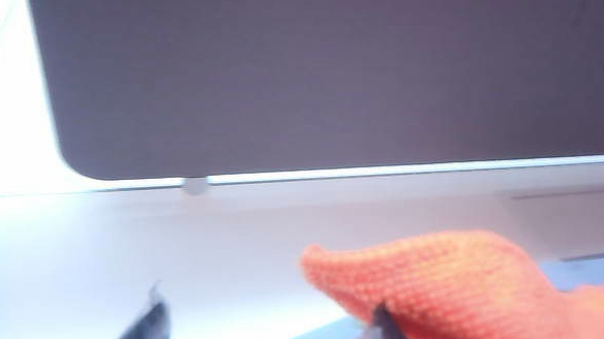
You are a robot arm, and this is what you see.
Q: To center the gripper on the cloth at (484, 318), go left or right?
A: Right.
